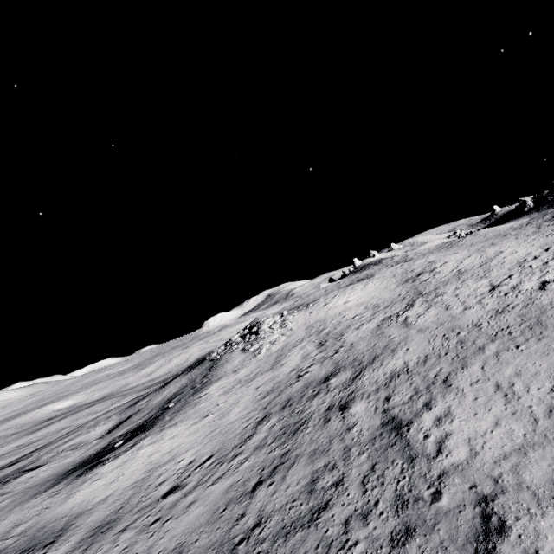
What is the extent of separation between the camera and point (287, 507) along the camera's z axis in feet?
34.6

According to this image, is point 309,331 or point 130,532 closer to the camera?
point 130,532

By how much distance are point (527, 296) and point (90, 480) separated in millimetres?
31785

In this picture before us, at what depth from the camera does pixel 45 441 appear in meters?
72.2

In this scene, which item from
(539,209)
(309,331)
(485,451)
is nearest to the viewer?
(485,451)

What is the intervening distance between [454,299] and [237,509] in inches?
837

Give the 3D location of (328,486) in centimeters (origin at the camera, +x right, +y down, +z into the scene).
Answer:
(200, 813, 1073)

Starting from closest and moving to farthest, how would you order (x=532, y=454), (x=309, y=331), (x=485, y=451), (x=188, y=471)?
1. (x=532, y=454)
2. (x=485, y=451)
3. (x=188, y=471)
4. (x=309, y=331)

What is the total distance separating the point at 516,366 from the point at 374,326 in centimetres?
1209

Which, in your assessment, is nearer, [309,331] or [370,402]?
[370,402]

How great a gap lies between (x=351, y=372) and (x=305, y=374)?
4.19 meters

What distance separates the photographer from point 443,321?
19922 mm

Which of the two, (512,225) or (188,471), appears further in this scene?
(512,225)

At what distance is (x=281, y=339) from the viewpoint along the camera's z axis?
3162cm

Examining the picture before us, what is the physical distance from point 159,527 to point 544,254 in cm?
3263

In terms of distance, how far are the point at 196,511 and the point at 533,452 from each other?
1322 centimetres

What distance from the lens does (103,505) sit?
15.7 m

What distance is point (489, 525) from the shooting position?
730cm

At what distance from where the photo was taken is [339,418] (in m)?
14.6

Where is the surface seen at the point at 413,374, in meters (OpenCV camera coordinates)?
(7.65, 5.46, 15.54)

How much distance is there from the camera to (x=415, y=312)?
2359cm

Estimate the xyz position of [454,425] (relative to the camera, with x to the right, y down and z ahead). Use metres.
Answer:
(7.09, 5.95, 11.09)

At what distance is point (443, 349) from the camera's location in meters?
16.6
